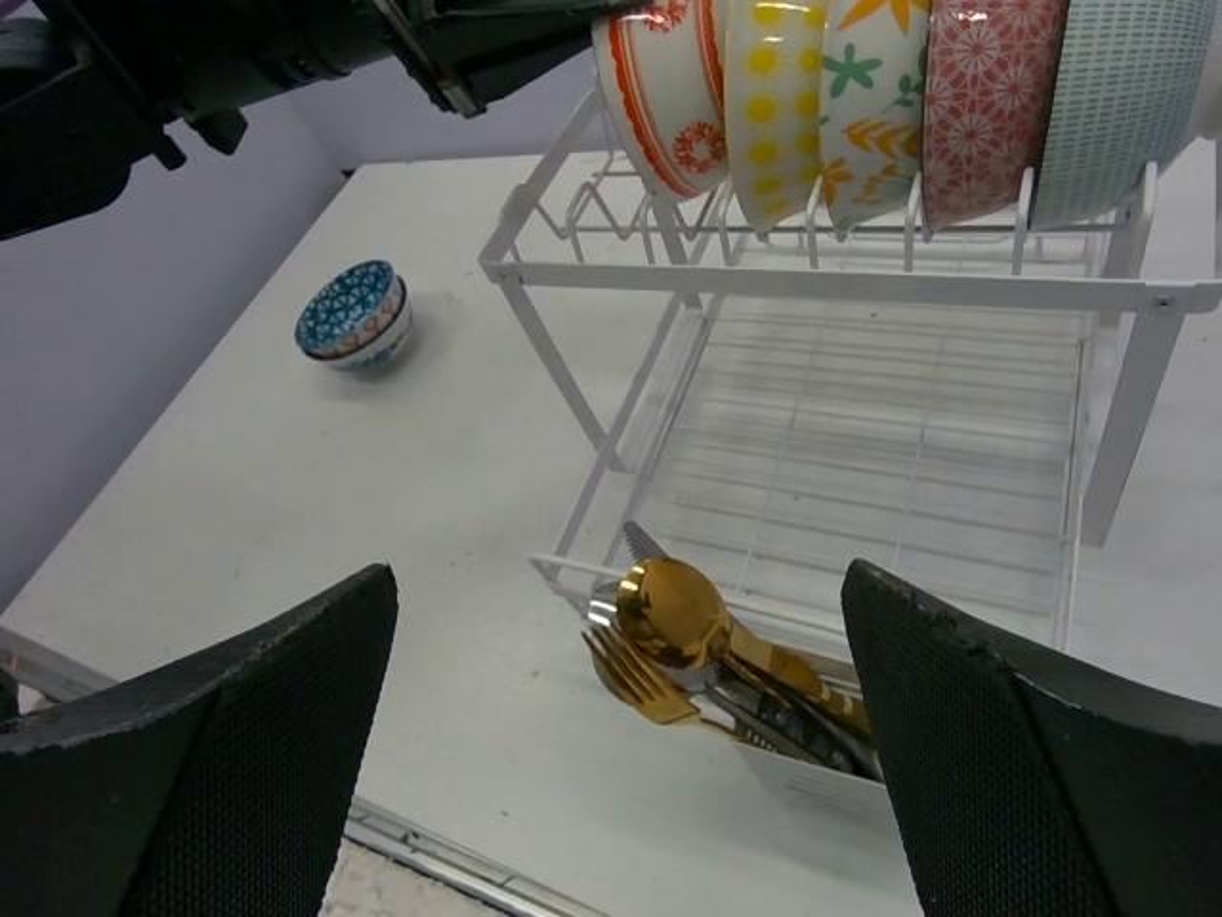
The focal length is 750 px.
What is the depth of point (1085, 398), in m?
0.50
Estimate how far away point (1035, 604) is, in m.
0.44
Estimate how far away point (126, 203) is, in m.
0.83
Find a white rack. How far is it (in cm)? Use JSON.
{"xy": [842, 400], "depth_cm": 55.9}
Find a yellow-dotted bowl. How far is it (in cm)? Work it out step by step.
Pixel: (774, 42)
Endpoints: (723, 113), (817, 116)
Size in the image = sqrt((817 - 723)**2 + (116 - 113)**2) = 94 px
Physical size ~ 3.3 cm
Depth = focal length * physical size / size in the image = 750 * 3.3 / 94 = 26.3 cm
